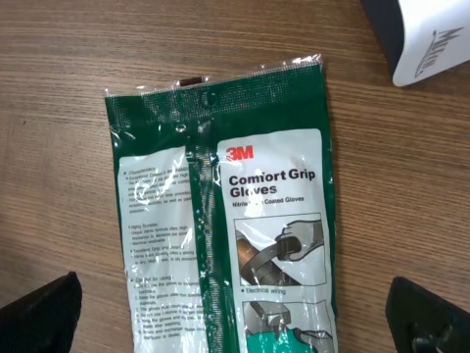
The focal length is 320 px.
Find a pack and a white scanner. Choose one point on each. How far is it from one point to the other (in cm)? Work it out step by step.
Pack: at (222, 160), depth ≈ 18.9 cm
White scanner: at (436, 33), depth ≈ 13.4 cm
Offset in the image plane ≈ 10.6 cm
Depth offset = 18.9 - 13.4 = 5.5 cm
Distance = √(offset in the image plane² + depth offset²) = √(10.6² + 5.5²) = 11.9 cm
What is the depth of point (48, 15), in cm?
23.7
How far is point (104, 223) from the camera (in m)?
0.22
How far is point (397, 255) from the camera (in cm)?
18.1
